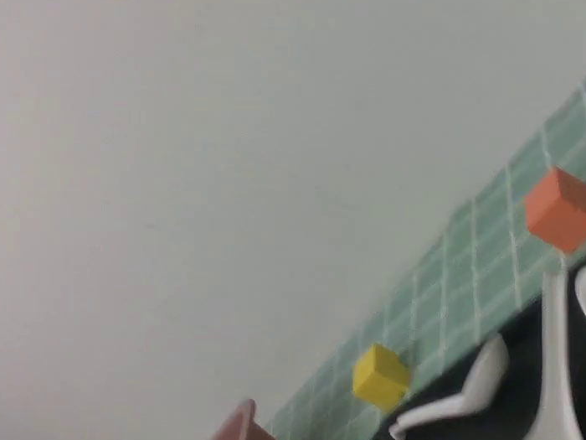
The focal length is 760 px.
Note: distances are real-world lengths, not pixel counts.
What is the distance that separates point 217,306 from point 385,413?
251 mm

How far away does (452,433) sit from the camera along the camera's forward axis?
48.8cm

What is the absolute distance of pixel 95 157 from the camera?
0.721 meters

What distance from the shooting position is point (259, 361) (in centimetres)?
84.2

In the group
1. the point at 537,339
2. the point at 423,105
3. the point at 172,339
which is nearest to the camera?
the point at 537,339

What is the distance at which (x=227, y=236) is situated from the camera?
0.748 meters

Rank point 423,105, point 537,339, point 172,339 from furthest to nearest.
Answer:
point 172,339 → point 423,105 → point 537,339

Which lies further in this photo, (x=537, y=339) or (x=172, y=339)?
(x=172, y=339)

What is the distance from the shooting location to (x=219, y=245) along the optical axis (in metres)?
0.755

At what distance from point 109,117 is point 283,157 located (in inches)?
6.12

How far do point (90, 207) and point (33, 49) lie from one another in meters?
0.157

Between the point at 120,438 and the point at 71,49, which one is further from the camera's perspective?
the point at 120,438

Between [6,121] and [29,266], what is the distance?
0.547 feet

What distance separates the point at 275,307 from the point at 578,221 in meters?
0.393

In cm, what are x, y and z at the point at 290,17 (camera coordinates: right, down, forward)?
(-0.2, -16.1, 61.4)

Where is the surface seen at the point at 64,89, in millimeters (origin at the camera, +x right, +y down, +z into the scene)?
(-194, -112, 687)

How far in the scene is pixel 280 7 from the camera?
24.05 inches

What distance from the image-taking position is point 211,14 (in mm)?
625

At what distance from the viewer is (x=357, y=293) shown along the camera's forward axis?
2.515 feet

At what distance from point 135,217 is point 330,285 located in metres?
0.200

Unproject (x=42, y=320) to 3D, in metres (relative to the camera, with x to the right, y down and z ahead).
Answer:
(-0.268, 0.109, 0.856)

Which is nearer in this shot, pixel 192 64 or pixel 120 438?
pixel 192 64

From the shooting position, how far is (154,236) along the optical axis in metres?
0.763
